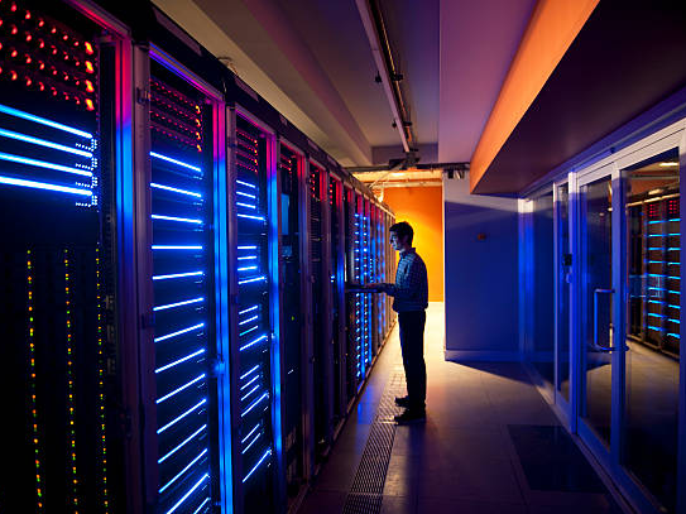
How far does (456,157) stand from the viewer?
589 cm

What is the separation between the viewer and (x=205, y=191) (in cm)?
163

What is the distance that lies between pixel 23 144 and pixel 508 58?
2704mm

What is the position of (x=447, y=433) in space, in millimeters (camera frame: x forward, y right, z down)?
(3740, 873, 1477)

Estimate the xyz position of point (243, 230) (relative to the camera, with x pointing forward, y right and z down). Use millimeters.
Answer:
(1958, -443, -117)

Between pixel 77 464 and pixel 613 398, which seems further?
pixel 613 398

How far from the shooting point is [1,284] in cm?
80

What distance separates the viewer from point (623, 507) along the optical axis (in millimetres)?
2643

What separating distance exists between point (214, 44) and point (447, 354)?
4.91 metres

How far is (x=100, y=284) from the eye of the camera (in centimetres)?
105

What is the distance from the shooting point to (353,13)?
3328mm

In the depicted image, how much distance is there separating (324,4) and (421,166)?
3.78 meters

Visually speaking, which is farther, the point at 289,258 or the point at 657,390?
the point at 657,390

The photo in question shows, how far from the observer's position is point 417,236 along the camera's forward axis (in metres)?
12.2

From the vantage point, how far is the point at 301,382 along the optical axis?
2660mm

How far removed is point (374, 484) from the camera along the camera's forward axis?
2.92 m

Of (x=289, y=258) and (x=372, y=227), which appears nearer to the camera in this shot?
(x=289, y=258)

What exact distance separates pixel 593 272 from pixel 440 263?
8107mm

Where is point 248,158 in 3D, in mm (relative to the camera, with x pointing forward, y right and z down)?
(2043, -438, -455)

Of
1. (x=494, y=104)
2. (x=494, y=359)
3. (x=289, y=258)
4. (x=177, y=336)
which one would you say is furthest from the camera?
(x=494, y=359)

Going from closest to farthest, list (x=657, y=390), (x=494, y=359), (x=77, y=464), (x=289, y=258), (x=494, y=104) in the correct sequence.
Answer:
(x=77, y=464)
(x=289, y=258)
(x=494, y=104)
(x=657, y=390)
(x=494, y=359)

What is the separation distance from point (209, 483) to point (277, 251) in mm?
1058

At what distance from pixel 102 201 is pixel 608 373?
19.6ft
